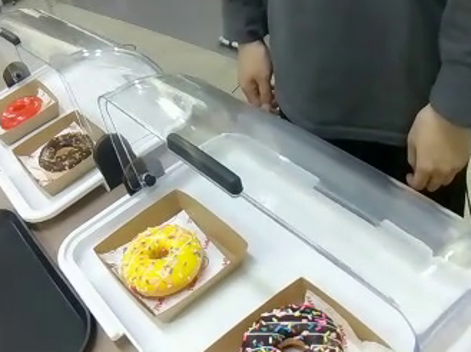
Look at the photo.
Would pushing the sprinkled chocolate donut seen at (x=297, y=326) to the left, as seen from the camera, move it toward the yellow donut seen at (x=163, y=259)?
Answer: yes
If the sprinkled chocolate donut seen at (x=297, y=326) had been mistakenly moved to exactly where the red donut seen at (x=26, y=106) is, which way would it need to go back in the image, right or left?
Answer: right
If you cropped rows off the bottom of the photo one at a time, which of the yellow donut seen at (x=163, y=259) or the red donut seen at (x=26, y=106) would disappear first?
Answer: the yellow donut
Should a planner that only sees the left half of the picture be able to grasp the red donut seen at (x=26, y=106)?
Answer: yes
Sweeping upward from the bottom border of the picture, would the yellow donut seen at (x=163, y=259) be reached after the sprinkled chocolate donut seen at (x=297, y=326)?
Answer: yes
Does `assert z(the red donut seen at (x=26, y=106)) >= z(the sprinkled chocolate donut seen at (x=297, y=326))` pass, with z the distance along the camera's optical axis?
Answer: yes
